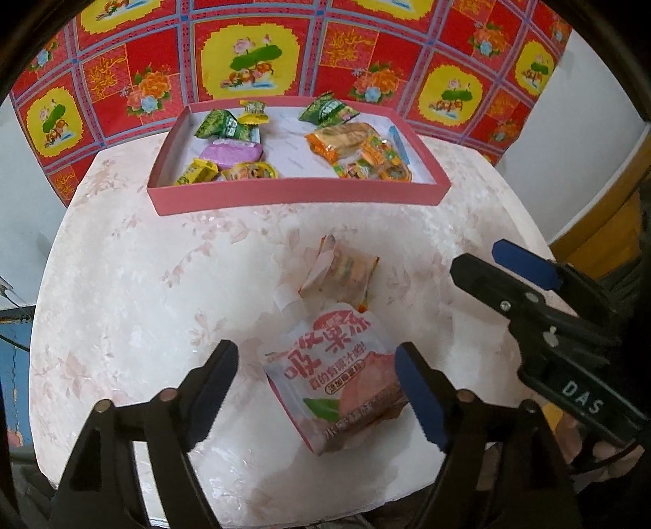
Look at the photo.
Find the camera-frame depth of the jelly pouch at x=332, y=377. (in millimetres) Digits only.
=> 119
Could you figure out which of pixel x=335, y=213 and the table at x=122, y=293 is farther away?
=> pixel x=335, y=213
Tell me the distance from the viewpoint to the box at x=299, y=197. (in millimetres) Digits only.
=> 202
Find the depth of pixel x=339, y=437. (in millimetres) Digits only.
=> 102
